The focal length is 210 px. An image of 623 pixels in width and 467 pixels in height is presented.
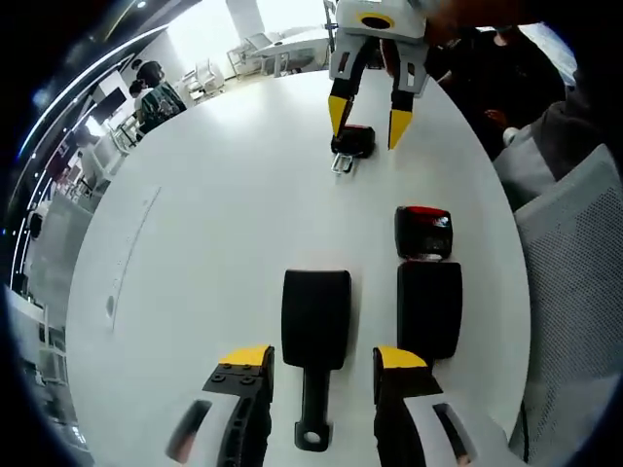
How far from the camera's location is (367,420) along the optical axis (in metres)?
0.123

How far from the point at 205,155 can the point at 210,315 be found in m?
0.279

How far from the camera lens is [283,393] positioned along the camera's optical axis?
14.2 centimetres

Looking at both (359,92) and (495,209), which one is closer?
(495,209)

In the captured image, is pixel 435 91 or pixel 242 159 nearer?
pixel 242 159

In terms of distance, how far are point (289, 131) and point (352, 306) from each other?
0.873 ft

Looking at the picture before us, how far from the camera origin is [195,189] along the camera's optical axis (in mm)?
262

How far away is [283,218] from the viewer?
212 millimetres

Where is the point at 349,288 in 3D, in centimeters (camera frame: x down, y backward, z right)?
(2.9, -15.1, 2.1)

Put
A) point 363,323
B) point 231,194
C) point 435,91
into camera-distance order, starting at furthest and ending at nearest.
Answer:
point 435,91 → point 231,194 → point 363,323

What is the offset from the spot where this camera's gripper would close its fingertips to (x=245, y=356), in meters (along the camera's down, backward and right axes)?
(-0.010, 0.035, -0.038)

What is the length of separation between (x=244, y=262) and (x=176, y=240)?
0.123 meters

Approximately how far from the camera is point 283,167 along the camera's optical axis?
0.245m

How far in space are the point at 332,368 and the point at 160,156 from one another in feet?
1.865

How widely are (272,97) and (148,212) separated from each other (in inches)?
13.67

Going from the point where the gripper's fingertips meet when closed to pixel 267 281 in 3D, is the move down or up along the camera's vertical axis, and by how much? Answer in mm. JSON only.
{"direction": "up", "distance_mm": 28}

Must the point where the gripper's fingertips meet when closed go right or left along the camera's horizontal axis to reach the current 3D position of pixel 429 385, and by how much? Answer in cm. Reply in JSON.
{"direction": "right", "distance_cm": 3.7}

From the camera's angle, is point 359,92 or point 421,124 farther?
point 359,92

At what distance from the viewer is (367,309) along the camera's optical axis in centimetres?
16.3

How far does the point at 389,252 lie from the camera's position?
0.180 m

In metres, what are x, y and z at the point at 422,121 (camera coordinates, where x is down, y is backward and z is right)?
(-0.205, -0.255, 0.162)

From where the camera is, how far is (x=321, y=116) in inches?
11.29

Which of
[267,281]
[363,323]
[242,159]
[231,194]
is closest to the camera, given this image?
[363,323]

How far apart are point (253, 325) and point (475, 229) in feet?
0.794

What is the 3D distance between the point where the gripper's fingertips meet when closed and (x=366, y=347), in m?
0.052

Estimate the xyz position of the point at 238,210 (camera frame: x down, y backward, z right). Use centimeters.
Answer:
(-4.6, -22.7, -9.9)

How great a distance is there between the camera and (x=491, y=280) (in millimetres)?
151
